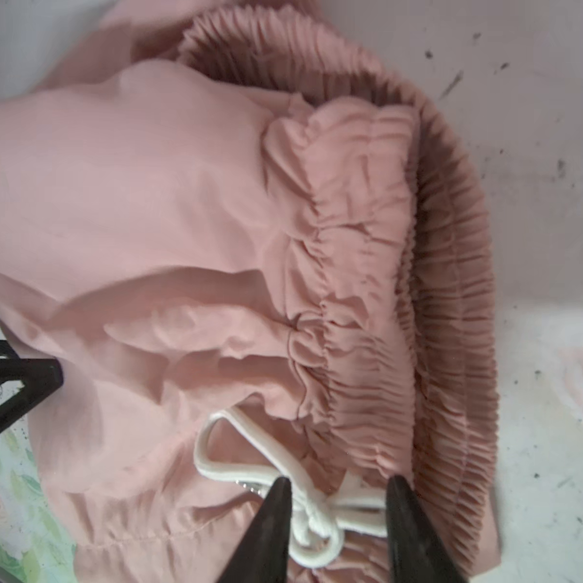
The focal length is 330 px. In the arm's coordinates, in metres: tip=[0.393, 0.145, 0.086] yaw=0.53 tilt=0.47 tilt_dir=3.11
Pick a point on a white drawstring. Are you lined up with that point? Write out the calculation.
White drawstring: at (352, 508)
Spot straight below the gripper: (359, 449)
Offset right in the picture ≈ 0.000 m
Offset up in the picture ≈ -0.016 m
Picture right, in the arm's axes = (cos(yaw), sin(yaw)) = (cos(0.53), sin(0.53)) = (0.863, 0.506)
Picture up, in the arm's axes = (-sin(yaw), cos(yaw)) = (-0.506, 0.863)
Move = offset right × picture right + offset up × picture up = 0.000 × (0.863, 0.506) + (-0.016) × (-0.506, 0.863) = (0.008, -0.014) m
Goal = tip + move = (0.393, 0.145) + (0.008, -0.014) = (0.401, 0.131) m
Length of the move = √(0.008² + (-0.014)²) = 0.016 m
Lined up (within 0.02 m)? 0.016 < 0.02, so yes
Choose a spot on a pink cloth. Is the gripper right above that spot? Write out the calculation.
Pink cloth: at (209, 237)
Spot straight below the gripper: (359, 449)
Offset right in the picture ≈ -0.050 m
Offset up in the picture ≈ 0.067 m
Picture right, in the arm's axes = (cos(yaw), sin(yaw)) = (cos(0.53), sin(0.53)) = (0.863, 0.506)
Picture up, in the arm's axes = (-sin(yaw), cos(yaw)) = (-0.506, 0.863)
Move = offset right × picture right + offset up × picture up = -0.050 × (0.863, 0.506) + 0.067 × (-0.506, 0.863) = (-0.077, 0.033) m
Goal = tip + move = (0.393, 0.145) + (-0.077, 0.033) = (0.316, 0.178) m
Length of the move = √((-0.077)² + 0.033²) = 0.084 m
Lined up (within 0.02 m)? 0.084 ≥ 0.02, so no
